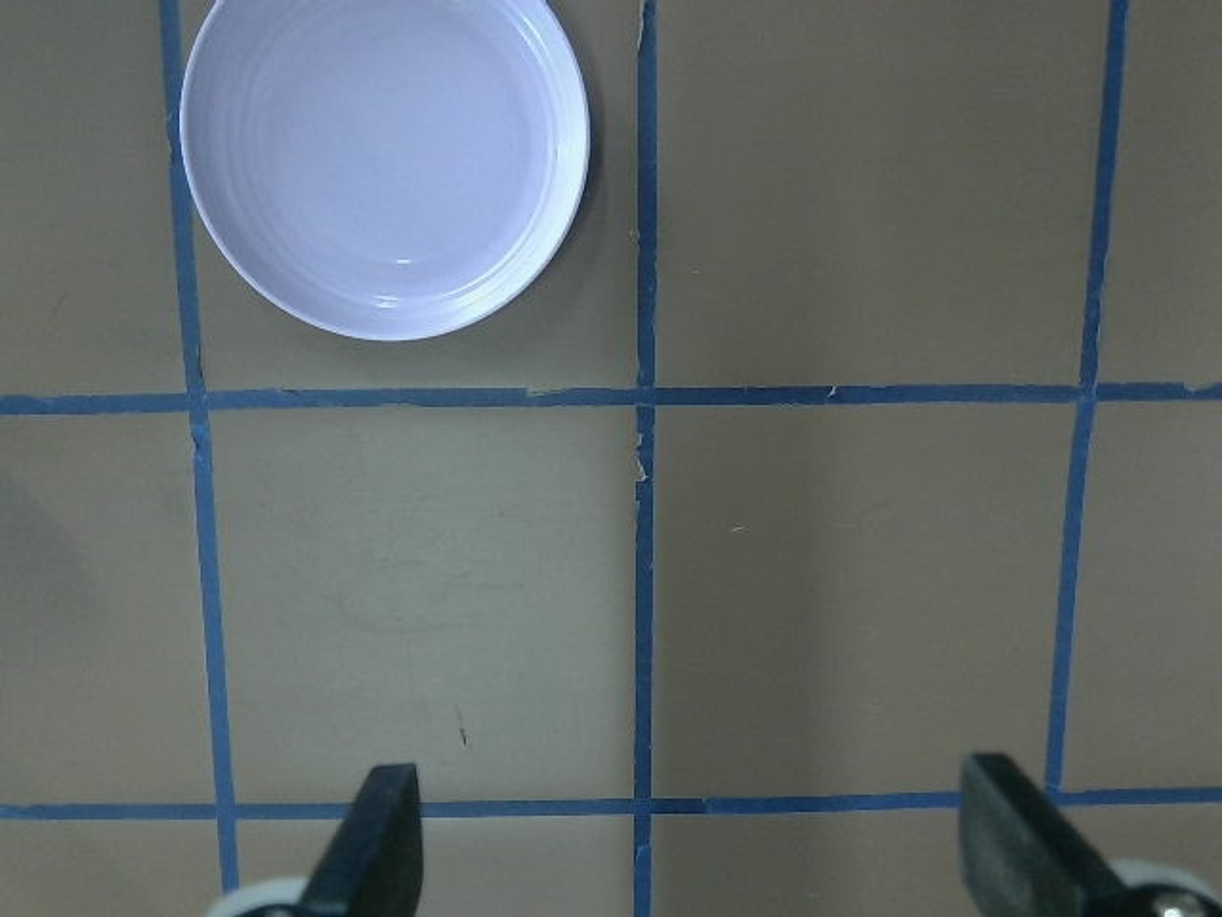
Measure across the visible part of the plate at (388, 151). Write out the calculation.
True size ≈ 19.7 cm
Opposite edges: (186, 170), (585, 170)
Apparent size = 585 - 186 = 399 px
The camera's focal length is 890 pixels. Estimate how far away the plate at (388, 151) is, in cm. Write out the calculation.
Distance from the camera = focal length · true size / apparent size = 890 · 19.7 / 399 = 43.9 cm
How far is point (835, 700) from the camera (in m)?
0.510
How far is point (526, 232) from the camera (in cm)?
45.6
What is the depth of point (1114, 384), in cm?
48.5
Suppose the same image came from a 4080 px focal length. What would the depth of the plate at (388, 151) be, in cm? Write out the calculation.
Distance from the camera = focal length · true size / apparent size = 4080 · 19.7 / 399 = 201.4 cm
